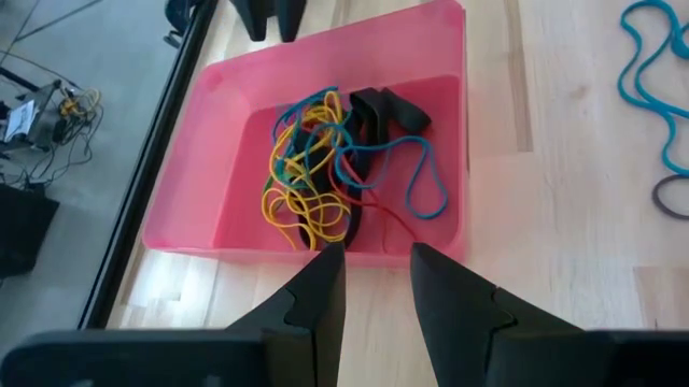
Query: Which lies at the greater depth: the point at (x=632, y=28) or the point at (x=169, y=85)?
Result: the point at (x=169, y=85)
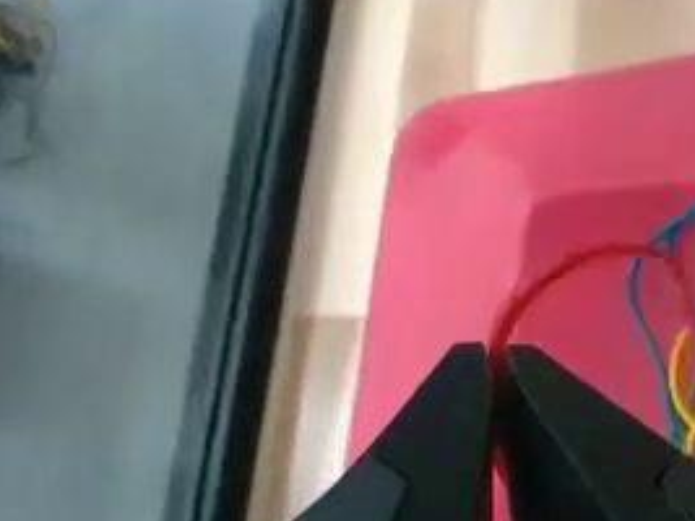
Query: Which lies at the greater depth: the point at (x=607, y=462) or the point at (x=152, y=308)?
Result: the point at (x=152, y=308)
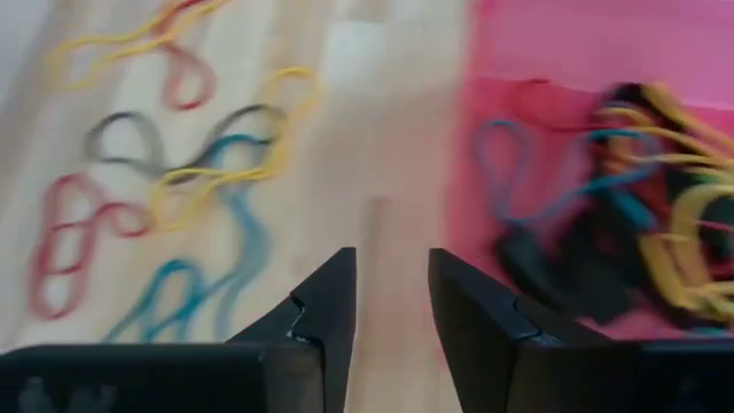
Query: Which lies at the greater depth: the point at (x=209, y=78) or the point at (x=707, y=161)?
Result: the point at (x=209, y=78)
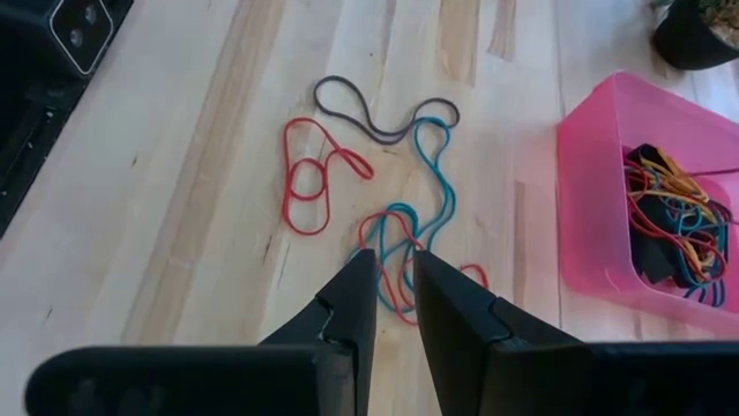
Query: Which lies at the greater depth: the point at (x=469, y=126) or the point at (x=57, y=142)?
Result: the point at (x=469, y=126)
